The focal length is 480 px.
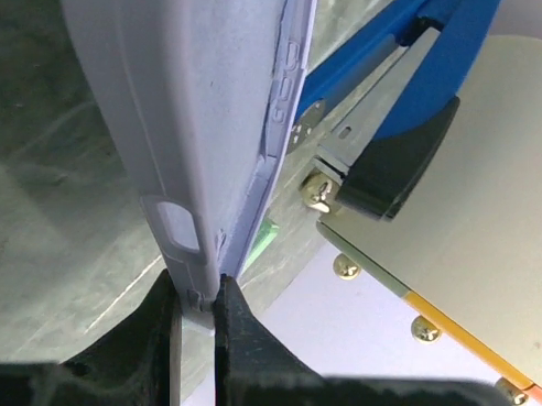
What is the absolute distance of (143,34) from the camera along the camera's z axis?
0.054m

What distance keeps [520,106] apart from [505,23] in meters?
0.139

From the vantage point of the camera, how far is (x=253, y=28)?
0.391 ft

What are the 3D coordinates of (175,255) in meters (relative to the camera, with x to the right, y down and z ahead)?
(-0.021, 0.011, 0.100)

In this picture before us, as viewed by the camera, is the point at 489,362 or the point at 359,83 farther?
the point at 489,362

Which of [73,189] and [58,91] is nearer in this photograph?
[58,91]

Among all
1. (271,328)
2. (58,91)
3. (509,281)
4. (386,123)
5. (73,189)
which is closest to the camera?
(58,91)

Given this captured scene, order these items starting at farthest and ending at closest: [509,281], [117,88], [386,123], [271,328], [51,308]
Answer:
[271,328] > [509,281] > [386,123] > [51,308] > [117,88]

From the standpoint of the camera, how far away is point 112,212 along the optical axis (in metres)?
0.137

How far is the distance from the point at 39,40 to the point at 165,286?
0.220 ft

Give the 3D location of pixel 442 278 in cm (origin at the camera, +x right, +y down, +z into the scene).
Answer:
(9.7, 4.4, 28.0)

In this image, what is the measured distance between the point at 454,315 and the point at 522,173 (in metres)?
0.089

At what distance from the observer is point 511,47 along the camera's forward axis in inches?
12.33

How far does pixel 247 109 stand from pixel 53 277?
75 millimetres

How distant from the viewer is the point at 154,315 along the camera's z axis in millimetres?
102

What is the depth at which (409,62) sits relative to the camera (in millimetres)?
223

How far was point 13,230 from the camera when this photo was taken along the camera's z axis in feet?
0.339

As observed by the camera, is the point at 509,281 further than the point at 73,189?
Yes

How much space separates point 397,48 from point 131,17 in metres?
0.210

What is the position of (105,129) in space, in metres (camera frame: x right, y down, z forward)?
(-0.039, -0.017, 0.108)

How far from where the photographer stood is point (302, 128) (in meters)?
0.206

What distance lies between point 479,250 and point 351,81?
0.127 meters

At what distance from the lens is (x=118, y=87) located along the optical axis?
0.060 meters
